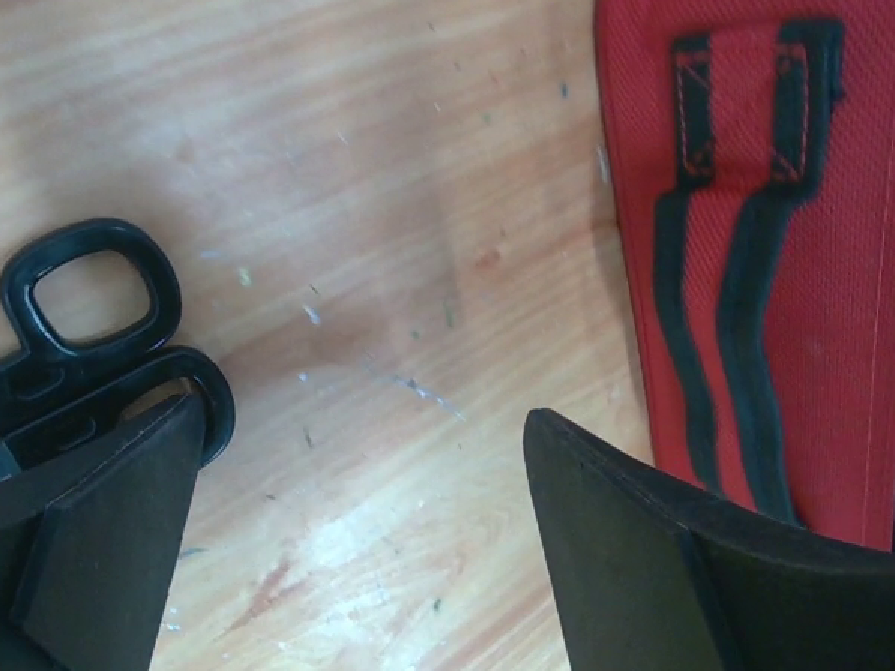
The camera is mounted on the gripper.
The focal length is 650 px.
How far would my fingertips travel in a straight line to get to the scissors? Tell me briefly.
Around 6.7 cm, I'd say.
